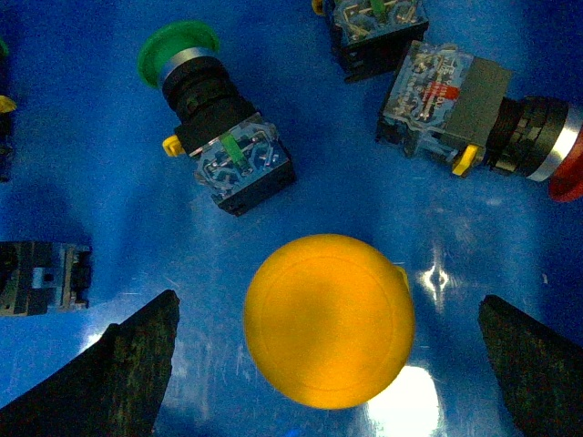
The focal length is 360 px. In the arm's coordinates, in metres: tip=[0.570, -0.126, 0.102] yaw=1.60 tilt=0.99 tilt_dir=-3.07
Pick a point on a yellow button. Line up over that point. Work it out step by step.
Yellow button: pixel (328, 332)
Going straight down, the gripper lands at: (323, 298)
Error right in the image ≈ 0.000 m
Error up in the image ≈ -0.012 m
Image right, in the arm's axes = (cos(yaw), sin(yaw)) = (cos(1.60), sin(1.60)) = (-0.029, 1.000)
Image up, in the arm's axes = (-sin(yaw), cos(yaw)) = (-1.000, -0.029)
Move = error right × image right + error up × image up = 0.000 × (-0.029, 1.000) + (-0.012) × (-1.000, -0.029) = (0.012, 0.000) m
Goal = tip + move = (0.570, -0.126) + (0.012, 0.000) = (0.582, -0.126) m
Distance to move = √(0.012² + 0.000²) = 0.012 m
Lined up before the move (within 0.02 m)? 0.012 < 0.02, so yes
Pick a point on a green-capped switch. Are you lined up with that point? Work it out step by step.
Green-capped switch: pixel (209, 118)
Going straight down, the gripper lands at: (323, 298)
Error right in the image ≈ -0.043 m
Error up in the image ≈ 0.073 m
Image right, in the arm's axes = (cos(yaw), sin(yaw)) = (cos(1.60), sin(1.60)) = (-0.029, 1.000)
Image up, in the arm's axes = (-sin(yaw), cos(yaw)) = (-1.000, -0.029)
Move = error right × image right + error up × image up = -0.043 × (-0.029, 1.000) + 0.073 × (-1.000, -0.029) = (-0.072, -0.045) m
Goal = tip + move = (0.570, -0.126) + (-0.072, -0.045) = (0.498, -0.171) m
Distance to move = √((-0.072)² + (-0.045)²) = 0.085 m
Lined up (within 0.02 m)? 0.085 ≥ 0.02, so no
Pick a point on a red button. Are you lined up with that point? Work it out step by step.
Red button: pixel (455, 99)
Going straight down, the gripper lands at: (323, 298)
Error right in the image ≈ 0.051 m
Error up in the image ≈ 0.075 m
Image right, in the arm's axes = (cos(yaw), sin(yaw)) = (cos(1.60), sin(1.60)) = (-0.029, 1.000)
Image up, in the arm's axes = (-sin(yaw), cos(yaw)) = (-1.000, -0.029)
Move = error right × image right + error up × image up = 0.051 × (-0.029, 1.000) + 0.075 × (-1.000, -0.029) = (-0.076, 0.049) m
Goal = tip + move = (0.570, -0.126) + (-0.076, 0.049) = (0.494, -0.077) m
Distance to move = √((-0.076)² + 0.049²) = 0.090 m
Lined up (within 0.02 m)? 0.090 ≥ 0.02, so no
